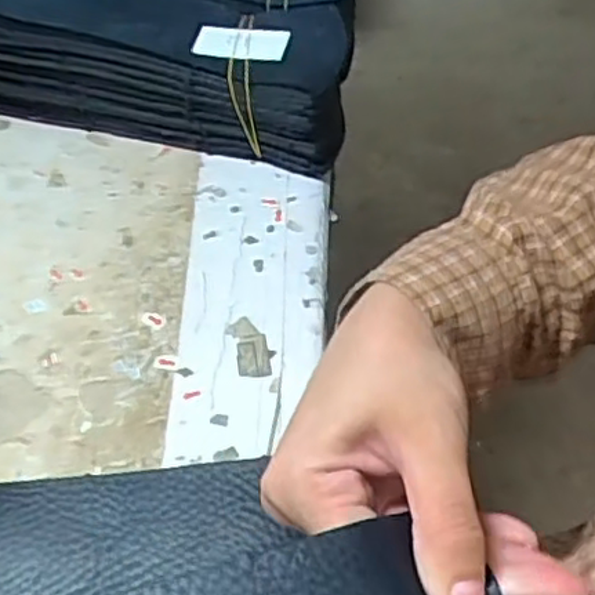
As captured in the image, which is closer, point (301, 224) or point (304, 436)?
point (304, 436)

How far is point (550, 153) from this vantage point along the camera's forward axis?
40.0 centimetres

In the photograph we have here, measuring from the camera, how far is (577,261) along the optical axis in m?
0.332

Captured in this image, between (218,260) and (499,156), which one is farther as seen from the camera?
(499,156)

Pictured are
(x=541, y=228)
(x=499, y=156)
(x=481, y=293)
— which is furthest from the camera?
(x=499, y=156)

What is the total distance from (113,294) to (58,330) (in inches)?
1.20

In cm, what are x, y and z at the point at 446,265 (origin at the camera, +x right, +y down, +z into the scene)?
(5.4, -1.2, 30.1)

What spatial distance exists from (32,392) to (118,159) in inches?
5.79

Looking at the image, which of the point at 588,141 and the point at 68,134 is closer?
the point at 588,141

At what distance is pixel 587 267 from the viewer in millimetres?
330

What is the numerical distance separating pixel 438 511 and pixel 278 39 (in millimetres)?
272

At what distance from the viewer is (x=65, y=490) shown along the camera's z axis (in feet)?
1.082

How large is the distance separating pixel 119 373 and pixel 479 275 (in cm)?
16.1

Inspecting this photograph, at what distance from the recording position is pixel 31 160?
0.443 m

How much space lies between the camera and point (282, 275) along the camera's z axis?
396 millimetres

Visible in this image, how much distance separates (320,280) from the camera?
1.309 ft

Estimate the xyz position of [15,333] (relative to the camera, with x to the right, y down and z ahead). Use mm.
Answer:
(-128, 16, 376)

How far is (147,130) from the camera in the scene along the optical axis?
17.69 inches

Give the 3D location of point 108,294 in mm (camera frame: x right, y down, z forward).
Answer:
(-89, -1, 388)

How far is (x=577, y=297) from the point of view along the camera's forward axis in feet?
1.079

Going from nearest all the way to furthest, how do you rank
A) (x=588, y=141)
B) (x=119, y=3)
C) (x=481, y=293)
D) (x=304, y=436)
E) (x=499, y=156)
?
(x=304, y=436) → (x=481, y=293) → (x=588, y=141) → (x=119, y=3) → (x=499, y=156)

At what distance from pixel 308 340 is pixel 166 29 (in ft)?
0.602

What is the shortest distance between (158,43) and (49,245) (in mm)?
117
